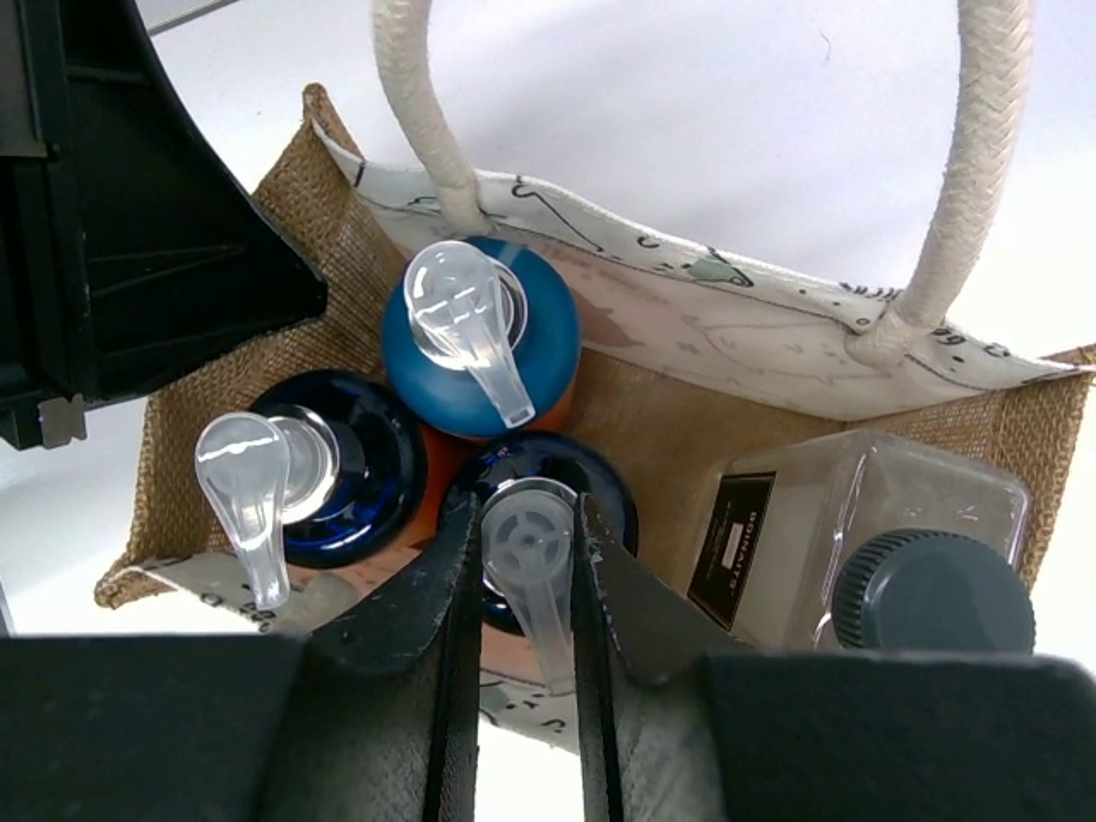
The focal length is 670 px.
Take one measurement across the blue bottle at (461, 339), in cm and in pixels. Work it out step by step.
Physical size ≈ 5.3 cm
Opposite edges: (382, 339), (579, 339)
Apparent size = 579 - 382 = 197 px
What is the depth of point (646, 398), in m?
0.313
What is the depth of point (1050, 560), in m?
0.304
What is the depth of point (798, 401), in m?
0.274
